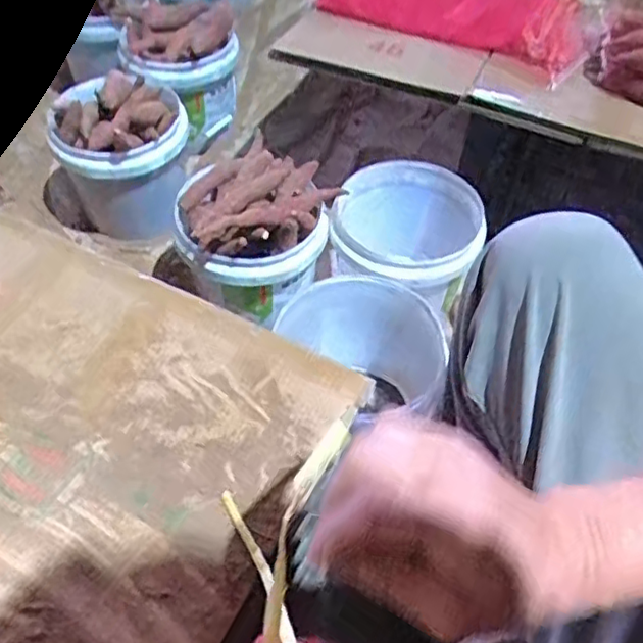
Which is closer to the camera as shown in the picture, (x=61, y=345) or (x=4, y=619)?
(x=4, y=619)

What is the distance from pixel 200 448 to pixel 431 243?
0.606 meters

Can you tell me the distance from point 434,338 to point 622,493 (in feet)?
1.580

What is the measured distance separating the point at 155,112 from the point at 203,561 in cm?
75.7

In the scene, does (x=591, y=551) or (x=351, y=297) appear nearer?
(x=591, y=551)

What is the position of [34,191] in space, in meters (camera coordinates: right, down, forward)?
(-0.535, -0.243, 1.217)

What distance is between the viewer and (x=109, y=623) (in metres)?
0.456

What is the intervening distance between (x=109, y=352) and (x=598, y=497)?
1.421ft

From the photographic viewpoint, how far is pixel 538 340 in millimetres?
456

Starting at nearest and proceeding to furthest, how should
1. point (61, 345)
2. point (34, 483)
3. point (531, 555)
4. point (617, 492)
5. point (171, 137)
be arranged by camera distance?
point (531, 555), point (617, 492), point (34, 483), point (61, 345), point (171, 137)

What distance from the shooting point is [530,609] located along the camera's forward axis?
29.6 centimetres

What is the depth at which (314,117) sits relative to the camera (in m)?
1.518

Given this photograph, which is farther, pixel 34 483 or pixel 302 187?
pixel 302 187

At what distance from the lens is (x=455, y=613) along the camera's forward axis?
0.294 metres

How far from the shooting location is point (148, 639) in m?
0.451

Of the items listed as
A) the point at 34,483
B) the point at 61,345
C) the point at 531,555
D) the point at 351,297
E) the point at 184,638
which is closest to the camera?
the point at 531,555

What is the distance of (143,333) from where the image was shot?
0.618 metres

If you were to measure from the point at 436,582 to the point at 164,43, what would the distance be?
1083 mm

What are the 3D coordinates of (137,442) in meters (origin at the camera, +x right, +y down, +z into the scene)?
(-0.154, 0.101, 0.545)

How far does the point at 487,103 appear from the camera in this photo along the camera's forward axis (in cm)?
89.6

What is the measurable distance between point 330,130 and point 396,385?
0.783m

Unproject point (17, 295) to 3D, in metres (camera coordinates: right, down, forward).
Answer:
(-0.297, -0.025, 0.639)

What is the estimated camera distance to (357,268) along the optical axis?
91.8 centimetres
